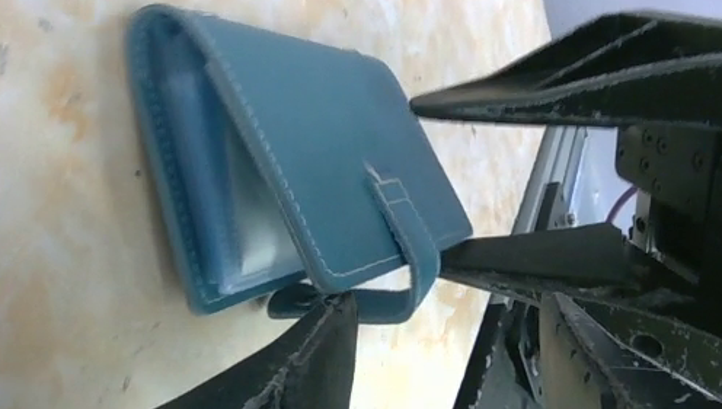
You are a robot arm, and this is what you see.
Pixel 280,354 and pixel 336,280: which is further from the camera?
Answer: Pixel 336,280.
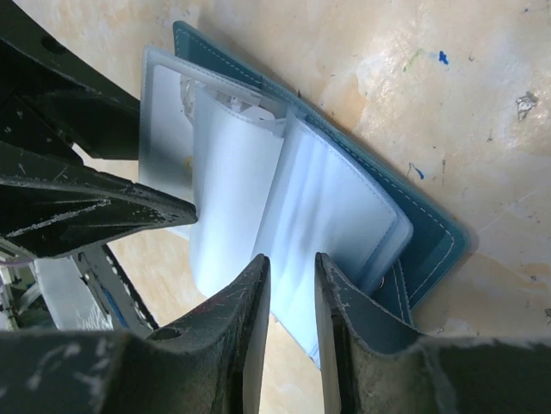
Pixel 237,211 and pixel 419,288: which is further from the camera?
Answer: Pixel 237,211.
